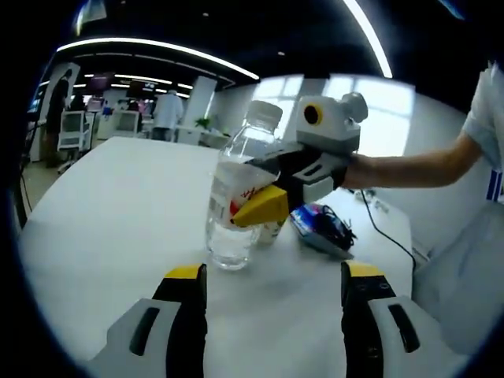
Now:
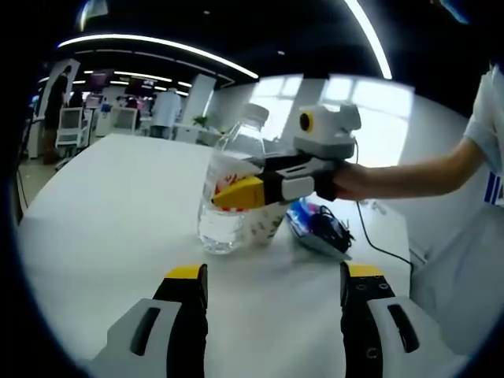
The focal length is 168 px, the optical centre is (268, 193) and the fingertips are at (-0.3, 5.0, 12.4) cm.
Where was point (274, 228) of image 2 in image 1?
[278, 228]
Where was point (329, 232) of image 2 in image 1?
[332, 231]
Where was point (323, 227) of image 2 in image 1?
[326, 227]
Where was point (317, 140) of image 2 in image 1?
[327, 134]
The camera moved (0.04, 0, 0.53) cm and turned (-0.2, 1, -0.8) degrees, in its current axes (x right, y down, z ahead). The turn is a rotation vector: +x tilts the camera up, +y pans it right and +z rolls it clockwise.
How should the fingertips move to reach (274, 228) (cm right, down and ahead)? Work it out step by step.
Match in image 1: (278, 228)
Lens distortion: small
Without the rotation = (278, 228) rotated by (0.2, -1, 0.8) degrees = (275, 227)
Parallax in x = 275 - 274 = 1 px, too small to triangulate
Estimated depth ≈ 23.6 cm
Right of the camera = (x - centre x) * depth / focal length = (274 - 268) * 23.6 / 168 = 0.8 cm
Down from the camera = (y - centre y) * depth / focal length = (228 - 193) * 23.6 / 168 = 4.9 cm
Offset = (right, down, depth) - fingertips = (0.8, 4.9, 23.6) - (-0.3, 5.0, 12.4) = (1.1, -0.1, 11.2) cm
Between the fingers? no
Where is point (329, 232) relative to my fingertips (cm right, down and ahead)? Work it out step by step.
Match in image 1: (332, 231)
Lens distortion: small
Without the rotation = (332, 231) rotated by (0.2, -1, 0.8) degrees = (328, 231)
Parallax in x = 328 - 329 = -1 px, too small to triangulate
Estimated depth ≈ 28.1 cm
Right of the camera ≈ 10.9 cm
Down from the camera ≈ 6.9 cm
Offset = (right, down, depth) - fingertips = (10.9, 6.9, 28.1) - (-0.3, 5.0, 12.4) = (11.2, 1.9, 15.7) cm
Between the fingers? no
